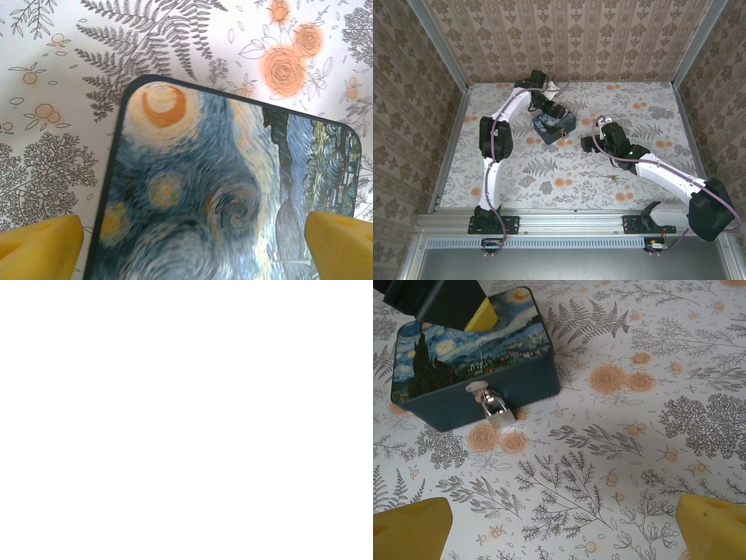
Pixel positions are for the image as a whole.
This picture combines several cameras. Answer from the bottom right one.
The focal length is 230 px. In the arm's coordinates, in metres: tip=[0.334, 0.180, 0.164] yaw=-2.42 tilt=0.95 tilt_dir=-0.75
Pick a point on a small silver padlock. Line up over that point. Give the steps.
Small silver padlock: at (499, 411)
Where the gripper would land: (584, 528)
Error right in the picture ≈ -0.088 m
Error up in the picture ≈ 0.121 m
Picture right, in the arm's axes = (cos(yaw), sin(yaw)) = (cos(-2.42), sin(-2.42)) = (-0.751, -0.661)
Picture up, in the arm's axes = (-sin(yaw), cos(yaw)) = (0.661, -0.751)
Move = error right × picture right + error up × picture up = -0.088 × (-0.751, -0.661) + 0.121 × (0.661, -0.751) = (0.146, -0.033) m
Goal = tip + move = (0.334, 0.180) + (0.146, -0.033) = (0.480, 0.147) m
Length of the move = √(0.146² + (-0.033)²) = 0.150 m
Lined up before moving (within 0.02 m)? 0.150 ≥ 0.02, so no
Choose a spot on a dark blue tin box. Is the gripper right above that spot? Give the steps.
Dark blue tin box: at (472, 367)
Where the gripper would land: (584, 528)
Error right in the picture ≈ -0.099 m
Error up in the picture ≈ 0.145 m
Picture right, in the arm's axes = (cos(yaw), sin(yaw)) = (cos(-2.42), sin(-2.42)) = (-0.751, -0.661)
Picture up, in the arm's axes = (-sin(yaw), cos(yaw)) = (0.661, -0.751)
Move = error right × picture right + error up × picture up = -0.099 × (-0.751, -0.661) + 0.145 × (0.661, -0.751) = (0.170, -0.043) m
Goal = tip + move = (0.334, 0.180) + (0.170, -0.043) = (0.504, 0.137) m
Length of the move = √(0.170² + (-0.043)²) = 0.175 m
Lined up (within 0.02 m)? 0.175 ≥ 0.02, so no
